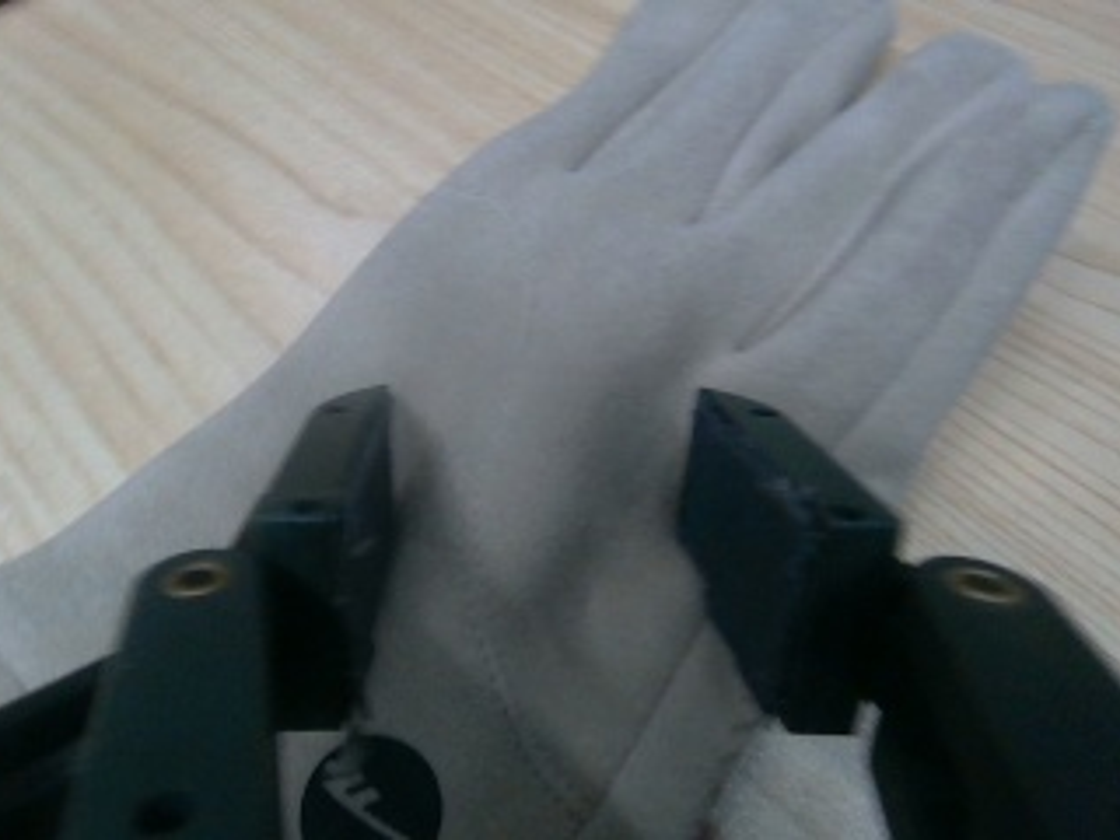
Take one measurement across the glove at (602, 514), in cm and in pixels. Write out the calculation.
Physical size ≈ 7.6 cm
Edges: (377, 253), (729, 662)
Size in pixels = sqrt((729 - 377)^2 + (662 - 253)^2) = 540 px
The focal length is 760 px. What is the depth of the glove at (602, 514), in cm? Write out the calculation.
Distance = focal length * physical size / size in pixels = 760 * 7.6 / 540 = 10.7 cm
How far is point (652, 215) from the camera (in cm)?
12.1
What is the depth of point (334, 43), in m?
0.167
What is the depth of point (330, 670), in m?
0.071
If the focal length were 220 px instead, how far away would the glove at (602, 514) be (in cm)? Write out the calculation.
Distance = focal length * physical size / size in pixels = 220 * 7.6 / 540 = 3.1 cm
